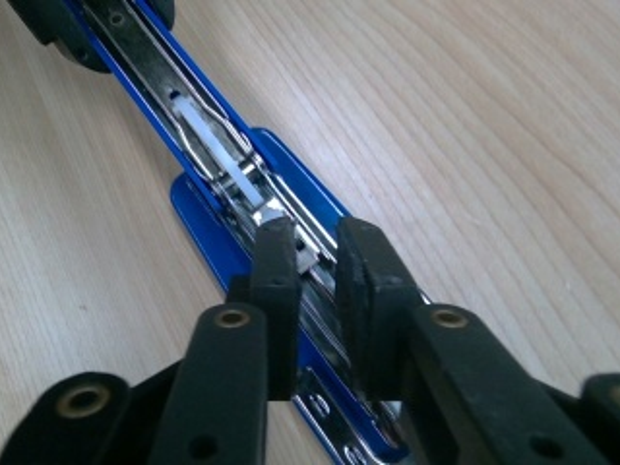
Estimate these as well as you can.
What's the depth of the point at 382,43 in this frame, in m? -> 0.186 m
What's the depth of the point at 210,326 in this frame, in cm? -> 6.8 cm
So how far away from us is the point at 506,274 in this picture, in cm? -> 15.6 cm
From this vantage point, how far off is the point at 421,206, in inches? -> 6.4 in
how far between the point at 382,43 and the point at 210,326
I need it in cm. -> 16.1 cm
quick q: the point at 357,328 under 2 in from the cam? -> No
